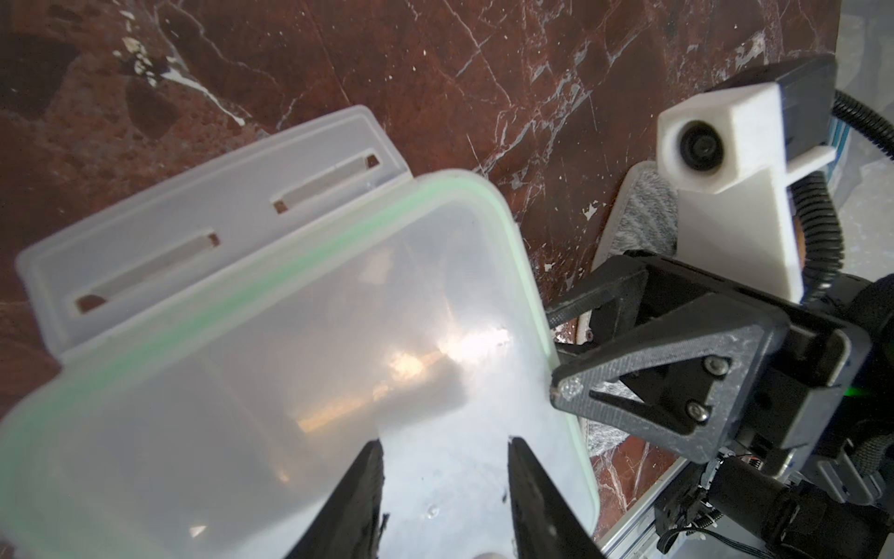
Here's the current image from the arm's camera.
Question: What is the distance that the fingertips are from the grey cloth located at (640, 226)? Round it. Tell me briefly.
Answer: It's 22 cm.

